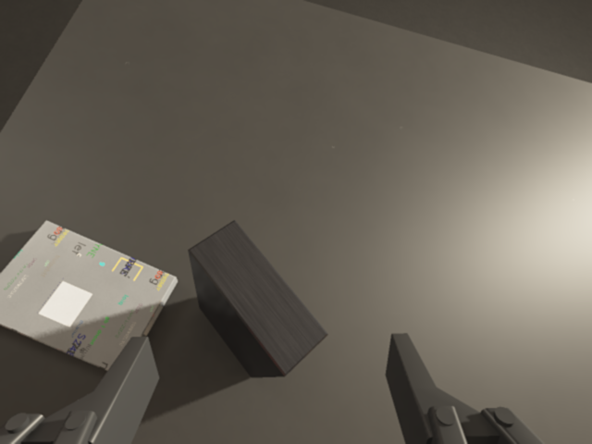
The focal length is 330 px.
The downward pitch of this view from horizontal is 62 deg.
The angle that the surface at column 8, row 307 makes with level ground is 0 deg.
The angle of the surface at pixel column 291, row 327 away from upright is 90 deg.
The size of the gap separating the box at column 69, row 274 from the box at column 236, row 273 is 2.6cm.
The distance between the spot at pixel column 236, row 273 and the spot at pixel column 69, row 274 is 17.3cm.
